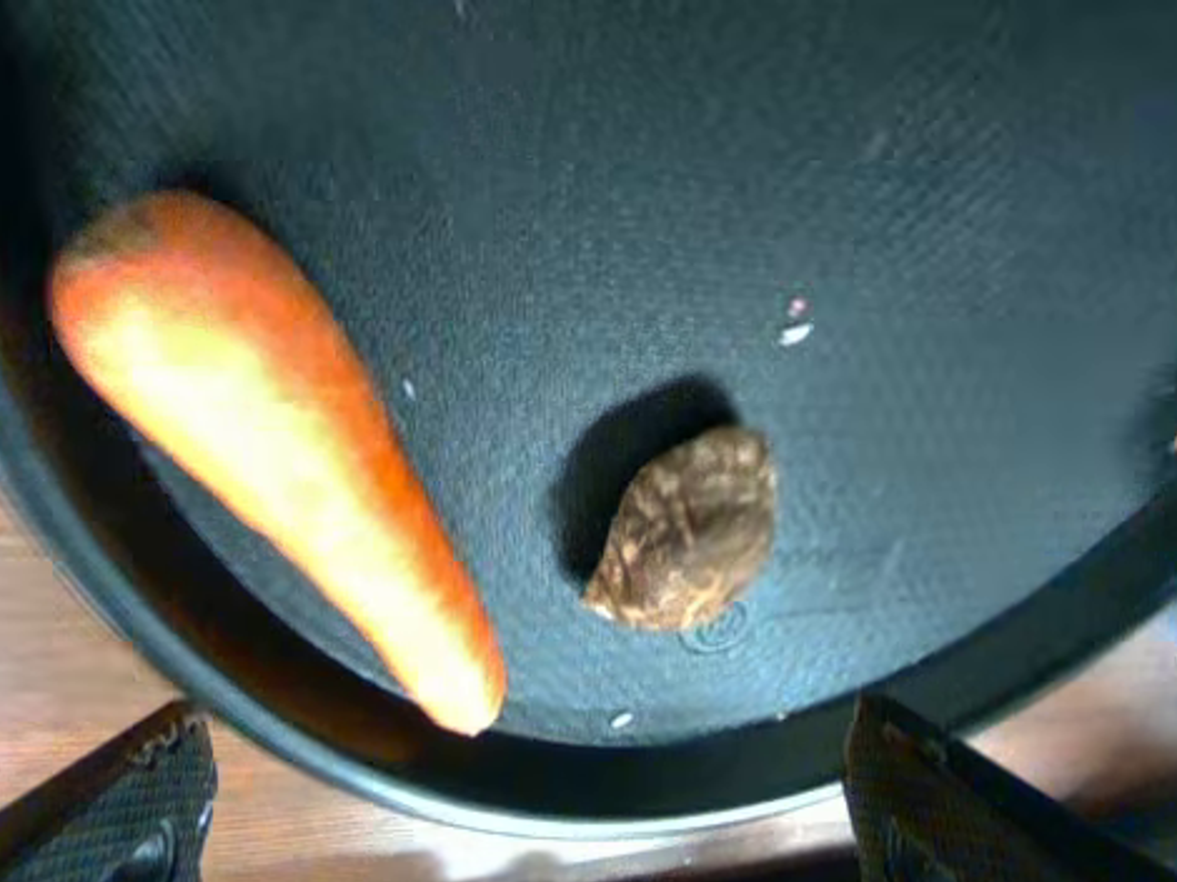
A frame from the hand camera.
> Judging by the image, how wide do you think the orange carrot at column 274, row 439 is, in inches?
1.2 inches.
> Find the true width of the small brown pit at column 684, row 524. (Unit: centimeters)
3.4 centimeters.
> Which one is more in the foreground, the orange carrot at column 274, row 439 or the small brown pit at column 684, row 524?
The orange carrot.
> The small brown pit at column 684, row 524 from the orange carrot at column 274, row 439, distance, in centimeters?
8.9 centimeters.
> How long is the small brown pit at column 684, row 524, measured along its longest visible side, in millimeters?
48 millimeters.
